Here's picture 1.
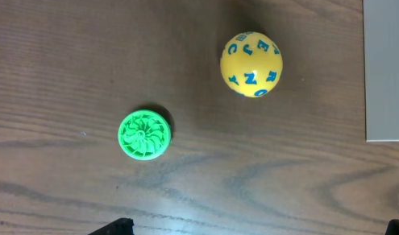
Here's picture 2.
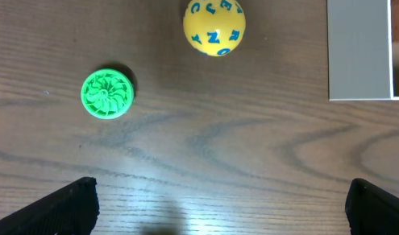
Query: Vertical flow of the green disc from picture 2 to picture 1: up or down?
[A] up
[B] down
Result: [B] down
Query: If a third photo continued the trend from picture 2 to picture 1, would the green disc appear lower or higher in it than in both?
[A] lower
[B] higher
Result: [A] lower
